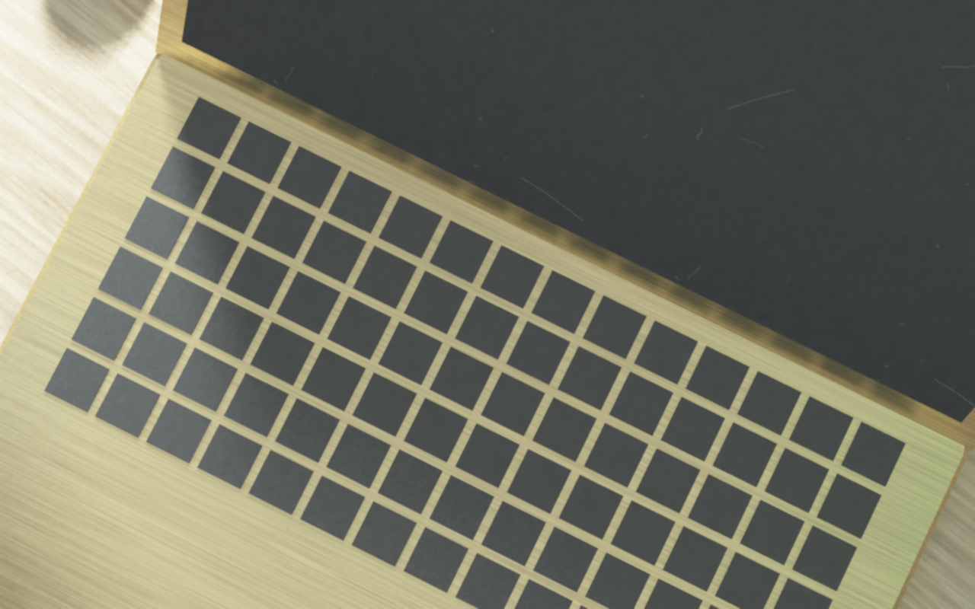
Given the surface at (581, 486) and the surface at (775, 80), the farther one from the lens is the surface at (581, 486).
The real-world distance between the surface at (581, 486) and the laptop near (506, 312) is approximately 6.3 cm.
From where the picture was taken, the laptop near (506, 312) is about 55.8 cm away.
